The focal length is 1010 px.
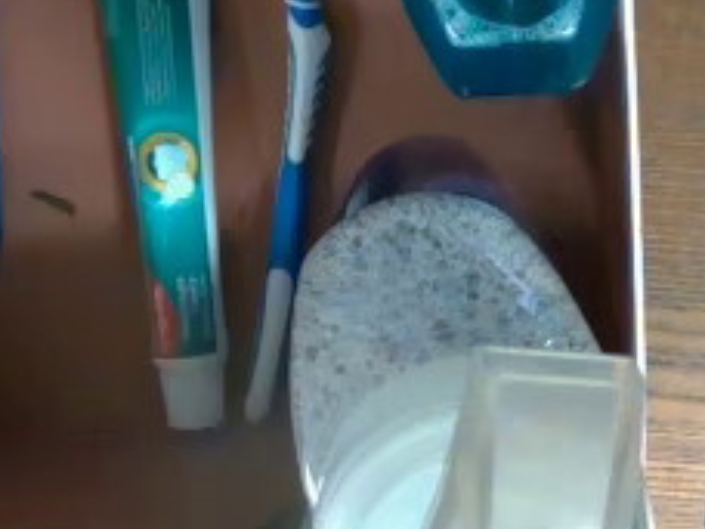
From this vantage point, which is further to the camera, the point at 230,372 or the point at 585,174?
the point at 230,372

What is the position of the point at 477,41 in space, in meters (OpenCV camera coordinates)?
(0.018, -0.032, 0.141)

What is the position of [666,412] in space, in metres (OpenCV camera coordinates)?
(0.093, 0.044, 0.291)

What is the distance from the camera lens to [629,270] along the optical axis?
0.192 meters

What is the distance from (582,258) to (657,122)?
43mm

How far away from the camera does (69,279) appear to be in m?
0.309

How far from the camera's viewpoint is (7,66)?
0.295 metres

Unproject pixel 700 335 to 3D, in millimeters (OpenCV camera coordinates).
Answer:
(101, 21, 283)

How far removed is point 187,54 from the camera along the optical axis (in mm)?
273

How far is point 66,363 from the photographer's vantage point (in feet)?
1.033

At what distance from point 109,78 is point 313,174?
64 millimetres

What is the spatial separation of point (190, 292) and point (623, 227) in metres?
0.133

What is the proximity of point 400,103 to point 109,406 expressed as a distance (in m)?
0.127

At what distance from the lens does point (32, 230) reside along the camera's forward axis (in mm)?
307

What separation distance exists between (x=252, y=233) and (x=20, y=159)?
0.235 feet

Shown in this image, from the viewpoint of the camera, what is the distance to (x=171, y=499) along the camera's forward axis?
0.270m

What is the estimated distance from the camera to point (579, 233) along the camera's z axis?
27.9 centimetres

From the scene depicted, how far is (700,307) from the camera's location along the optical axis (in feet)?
0.923

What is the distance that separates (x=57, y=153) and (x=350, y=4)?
97 millimetres
